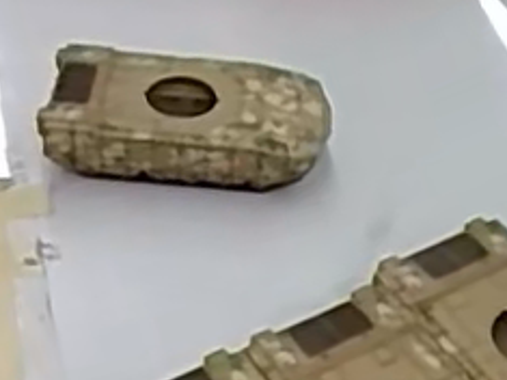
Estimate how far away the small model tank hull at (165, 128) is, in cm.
44.0
